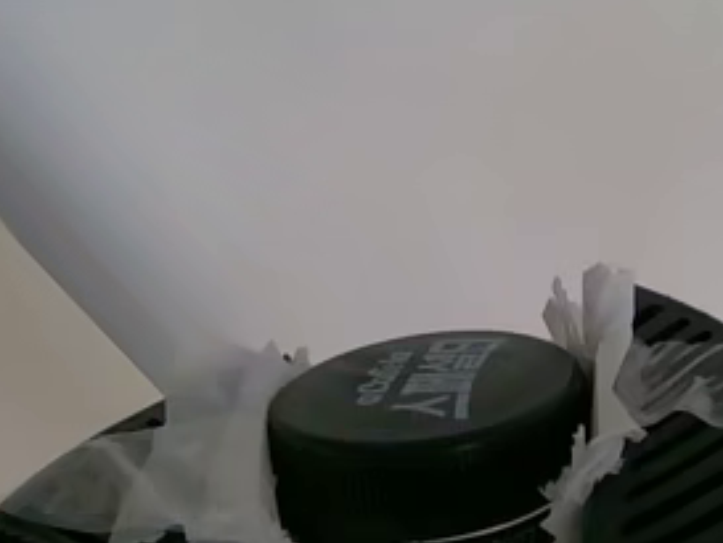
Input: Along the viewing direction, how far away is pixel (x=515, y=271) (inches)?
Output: Around 22.7 in.
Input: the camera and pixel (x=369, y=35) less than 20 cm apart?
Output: No.
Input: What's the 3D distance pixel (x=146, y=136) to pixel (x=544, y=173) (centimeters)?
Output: Around 19.9 cm.
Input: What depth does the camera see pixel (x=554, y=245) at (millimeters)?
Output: Around 555 mm.
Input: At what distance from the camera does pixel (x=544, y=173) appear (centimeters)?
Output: Around 51.7 cm.
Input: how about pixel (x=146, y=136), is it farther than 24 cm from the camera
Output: Yes.
